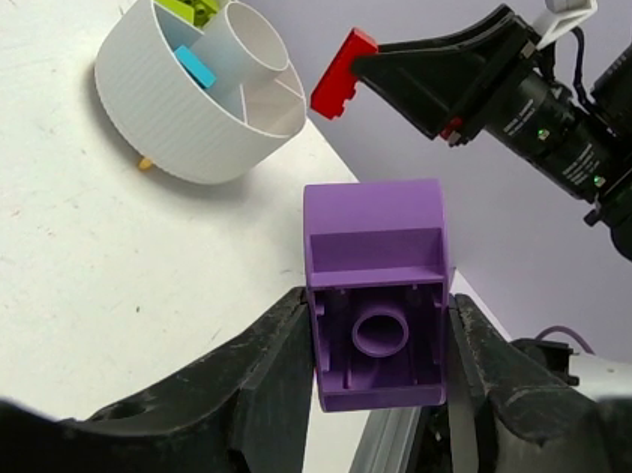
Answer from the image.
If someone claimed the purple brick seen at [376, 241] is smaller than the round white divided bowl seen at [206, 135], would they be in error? no
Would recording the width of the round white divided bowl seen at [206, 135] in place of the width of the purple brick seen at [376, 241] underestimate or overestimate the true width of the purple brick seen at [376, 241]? overestimate
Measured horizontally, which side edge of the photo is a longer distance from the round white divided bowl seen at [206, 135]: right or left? right
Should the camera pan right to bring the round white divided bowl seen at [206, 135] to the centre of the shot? no
